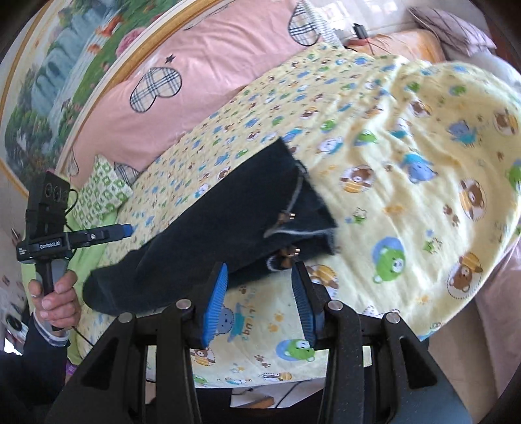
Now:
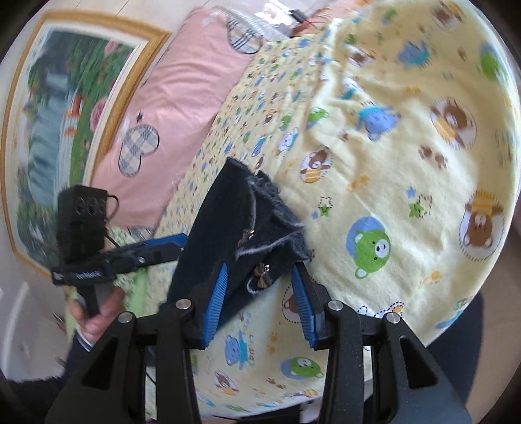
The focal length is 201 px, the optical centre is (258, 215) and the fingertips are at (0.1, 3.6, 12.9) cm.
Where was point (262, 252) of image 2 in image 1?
[301, 236]
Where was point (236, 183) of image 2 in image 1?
[282, 164]
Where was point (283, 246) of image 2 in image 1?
[319, 237]
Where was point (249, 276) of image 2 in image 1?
[272, 255]
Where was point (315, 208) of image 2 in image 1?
[350, 215]
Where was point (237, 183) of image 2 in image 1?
[283, 164]
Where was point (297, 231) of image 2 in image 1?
[333, 229]
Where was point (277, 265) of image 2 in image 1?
[307, 251]
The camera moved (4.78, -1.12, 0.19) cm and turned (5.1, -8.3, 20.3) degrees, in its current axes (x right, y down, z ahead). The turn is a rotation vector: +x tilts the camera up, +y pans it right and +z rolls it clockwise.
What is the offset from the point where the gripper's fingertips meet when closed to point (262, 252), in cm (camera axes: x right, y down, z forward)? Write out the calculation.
Same point in image 1: (301, 236)
Lens distortion: small
With the camera's turn undone = (301, 236) rotated by (-5.1, 8.3, -20.3) degrees = (341, 233)
Disparity in x = 341 - 262 = 79 px
Pixels from centre = 341 - 258 = 83 px
Depth = (focal length * move right - pixels from centre * move ahead) / disparity = (201 * 4.78 - 83 * 0.19) / 79 = (960.78 - 15.77) / 79 = 945.01 / 79 = 12.0 cm
Right of the camera = (x - centre x) * depth / focal length = (262 - 258) * 12.0 / 201 = 0.2 cm
Down from the camera = (y - centre y) * depth / focal length = (252 - 215) * 12.0 / 201 = 2.2 cm
Offset = (right, down, depth) - fingertips = (0.2, 2.2, 12.0) - (0.1, 3.6, 12.9) = (0.1, -1.4, -0.9) cm
Between the fingers? maybe
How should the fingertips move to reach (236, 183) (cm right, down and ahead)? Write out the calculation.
Same point in image 1: (282, 164)
Lens distortion: small
With the camera's turn undone = (282, 164) rotated by (-5.1, 8.3, -20.3) degrees = (295, 171)
Disparity in x = 295 - 236 = 59 px
Pixels from centre = 295 - 258 = 37 px
Depth = (focal length * move right - pixels from centre * move ahead) / disparity = (201 * 4.78 - 37 * 0.19) / 59 = (960.78 - 7.03) / 59 = 953.75 / 59 = 16.2 cm
Right of the camera = (x - centre x) * depth / focal length = (236 - 258) * 16.2 / 201 = -1.8 cm
Down from the camera = (y - centre y) * depth / focal length = (183 - 215) * 16.2 / 201 = -2.6 cm
Offset = (right, down, depth) - fingertips = (-1.8, -2.6, 16.2) - (0.1, 3.6, 12.9) = (-1.9, -6.2, 3.3) cm
Between the fingers? no
